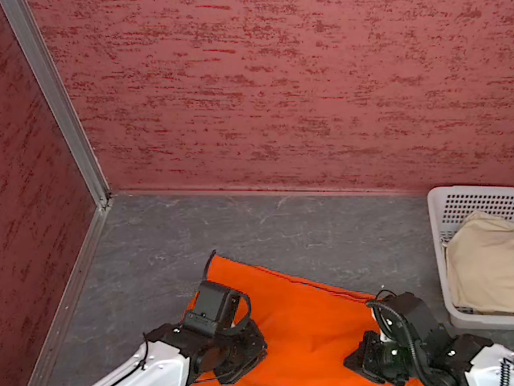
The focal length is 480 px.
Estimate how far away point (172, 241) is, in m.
1.144
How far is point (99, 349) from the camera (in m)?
0.961
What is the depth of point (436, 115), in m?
1.086
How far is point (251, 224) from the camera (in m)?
1.177
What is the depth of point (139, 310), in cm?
102.0
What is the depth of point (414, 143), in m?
1.148
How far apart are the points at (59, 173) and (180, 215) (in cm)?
27.9
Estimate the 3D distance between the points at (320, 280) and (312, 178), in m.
0.300
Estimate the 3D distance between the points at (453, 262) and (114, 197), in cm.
86.1
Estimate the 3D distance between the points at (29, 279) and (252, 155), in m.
0.550
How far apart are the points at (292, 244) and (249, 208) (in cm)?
15.7
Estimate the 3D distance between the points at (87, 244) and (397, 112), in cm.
81.3
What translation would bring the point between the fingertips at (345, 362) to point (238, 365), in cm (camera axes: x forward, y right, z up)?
-8.6, -17.8, 1.7
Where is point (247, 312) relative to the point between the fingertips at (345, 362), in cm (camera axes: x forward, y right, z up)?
-11.1, -15.9, 10.6
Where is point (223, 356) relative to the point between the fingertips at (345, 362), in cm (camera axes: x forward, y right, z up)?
-13.6, -19.3, 4.4
